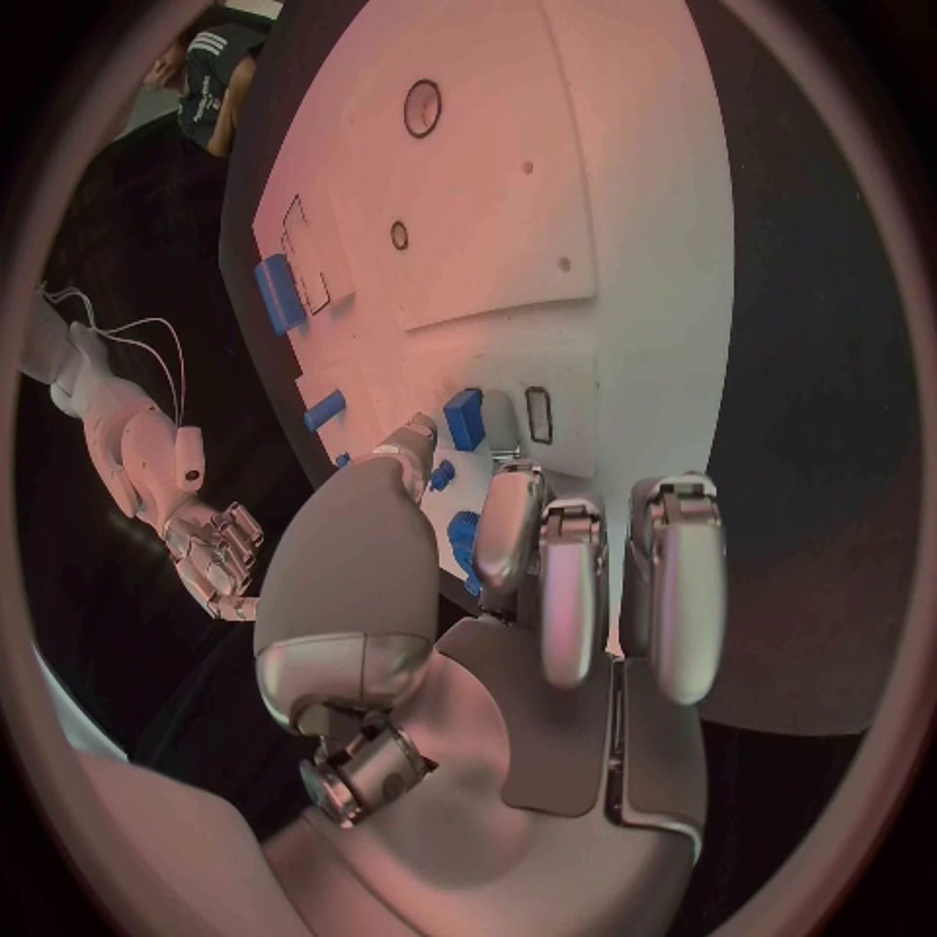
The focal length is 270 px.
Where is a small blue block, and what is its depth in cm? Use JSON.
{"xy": [463, 414], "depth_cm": 13.2}
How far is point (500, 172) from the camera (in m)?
0.08
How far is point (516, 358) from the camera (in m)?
0.12
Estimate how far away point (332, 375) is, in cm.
22.6
